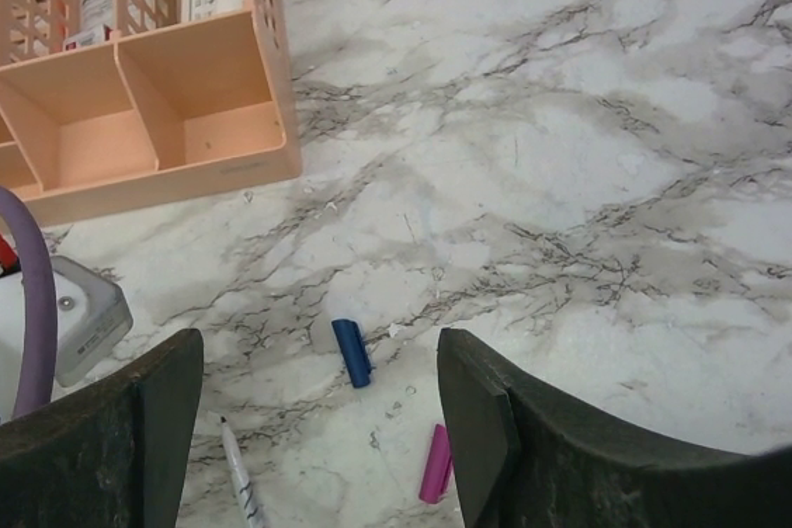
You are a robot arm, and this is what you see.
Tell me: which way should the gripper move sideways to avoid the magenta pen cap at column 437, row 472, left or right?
Left
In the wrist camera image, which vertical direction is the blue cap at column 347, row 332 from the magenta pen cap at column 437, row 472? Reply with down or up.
Up
